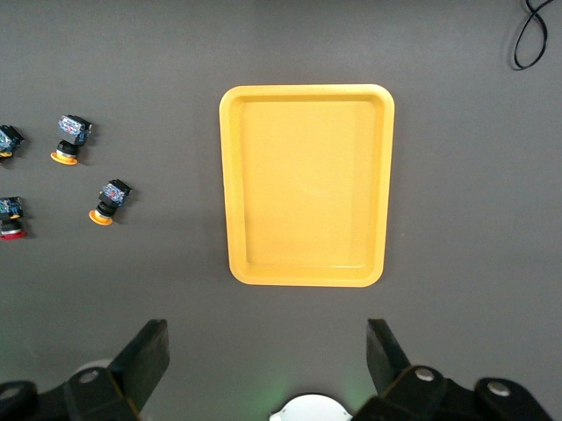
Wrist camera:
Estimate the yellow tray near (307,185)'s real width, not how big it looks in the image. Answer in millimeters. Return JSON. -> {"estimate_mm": 269}
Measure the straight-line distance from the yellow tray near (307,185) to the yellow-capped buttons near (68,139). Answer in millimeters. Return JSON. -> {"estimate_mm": 405}
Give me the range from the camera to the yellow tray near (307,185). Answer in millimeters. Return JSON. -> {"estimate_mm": 573}
